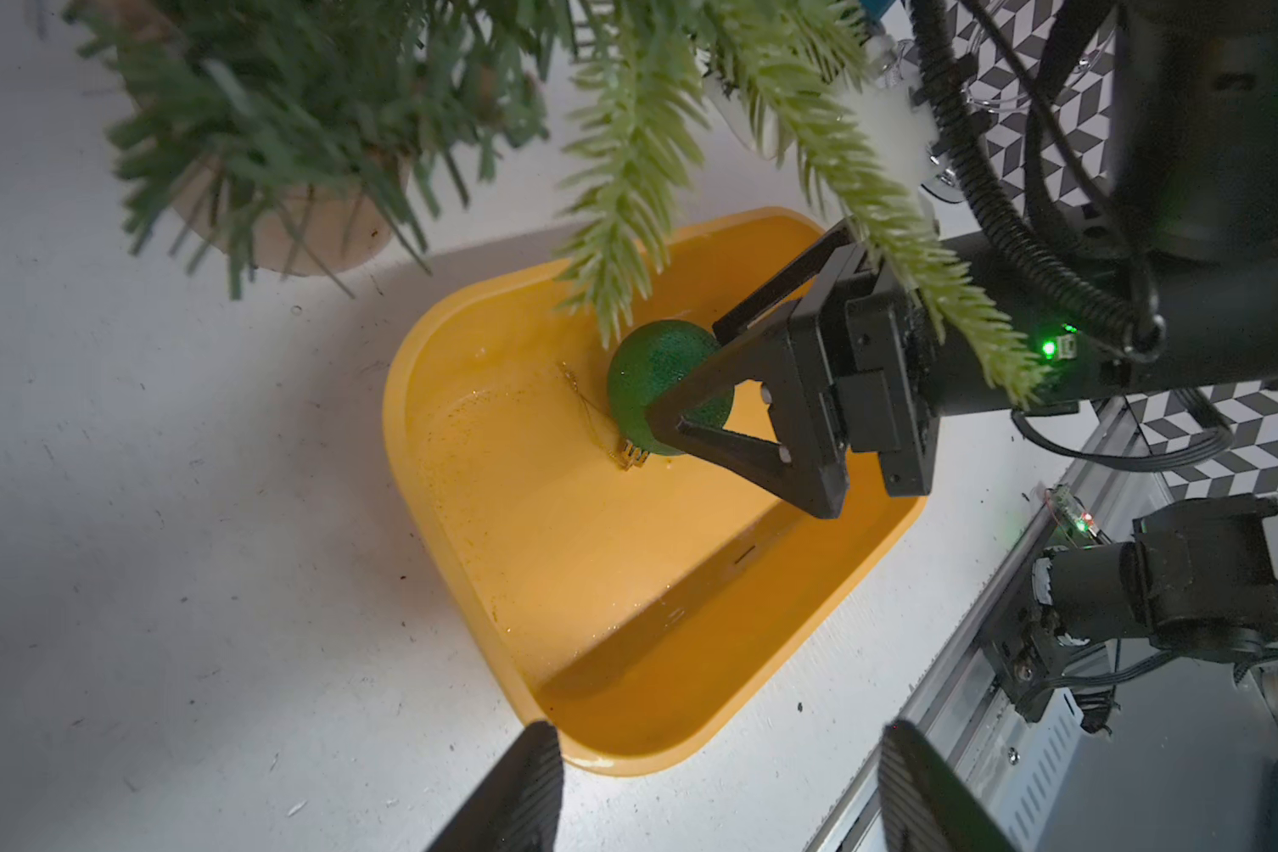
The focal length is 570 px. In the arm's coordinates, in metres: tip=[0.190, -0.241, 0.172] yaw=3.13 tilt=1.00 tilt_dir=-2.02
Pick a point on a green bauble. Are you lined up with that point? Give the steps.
Green bauble: pixel (655, 356)
Where the gripper would land, going straight down: (455, 693)
Offset right in the image ≈ 0.048 m
Offset up in the image ≈ 0.118 m
Image right, in the arm's axes = (cos(yaw), sin(yaw)) = (cos(3.13), sin(3.13)) = (-1.000, 0.012)
Image up, in the arm's axes = (-sin(yaw), cos(yaw)) = (-0.012, -1.000)
Move = offset right * image right + offset up * image up = 0.048 * (-1.000, 0.012) + 0.118 * (-0.012, -1.000) = (-0.049, -0.117) m
Goal = tip + move = (0.190, -0.241) + (-0.049, -0.117) = (0.141, -0.358) m
Distance to move = sqrt((-0.049)^2 + (-0.117)^2) = 0.127 m
Lined up (within 0.02 m)? 0.127 >= 0.02, so no
